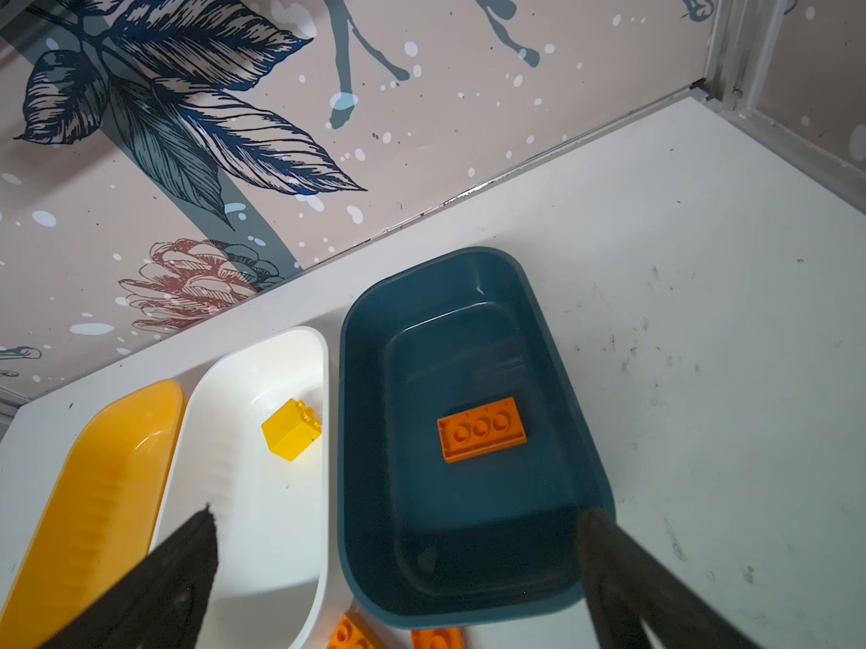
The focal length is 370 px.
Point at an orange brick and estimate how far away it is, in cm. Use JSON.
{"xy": [480, 430], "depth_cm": 28.6}
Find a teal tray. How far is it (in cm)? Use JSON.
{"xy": [362, 393], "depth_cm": 31.7}
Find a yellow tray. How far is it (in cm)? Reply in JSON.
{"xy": [143, 443], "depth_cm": 45.2}
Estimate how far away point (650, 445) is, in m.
0.246
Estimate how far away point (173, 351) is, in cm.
54.7
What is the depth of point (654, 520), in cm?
22.6
